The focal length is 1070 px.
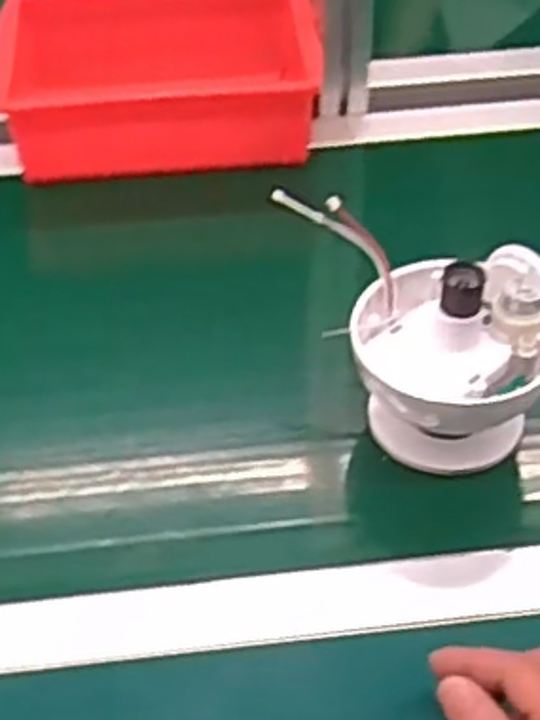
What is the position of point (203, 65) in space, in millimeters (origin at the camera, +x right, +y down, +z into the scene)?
(-57, -249, 937)

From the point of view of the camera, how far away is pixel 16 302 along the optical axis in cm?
85.9

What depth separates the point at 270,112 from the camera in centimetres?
81.2

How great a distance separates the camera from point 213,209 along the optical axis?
880 mm

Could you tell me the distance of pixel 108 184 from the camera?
0.85 m

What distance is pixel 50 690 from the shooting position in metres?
0.53

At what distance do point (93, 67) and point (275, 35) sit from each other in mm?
155

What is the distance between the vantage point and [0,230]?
837 millimetres

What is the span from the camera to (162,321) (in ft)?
2.97

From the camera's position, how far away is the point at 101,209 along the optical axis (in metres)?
0.86

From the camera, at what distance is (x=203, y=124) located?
0.82m

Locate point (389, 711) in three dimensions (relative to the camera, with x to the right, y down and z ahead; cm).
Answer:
(6.0, 17.5, 51.9)

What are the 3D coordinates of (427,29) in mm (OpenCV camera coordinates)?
(172, -359, 1207)

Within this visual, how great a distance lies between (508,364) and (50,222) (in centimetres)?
41.4

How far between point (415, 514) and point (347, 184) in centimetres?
33.6
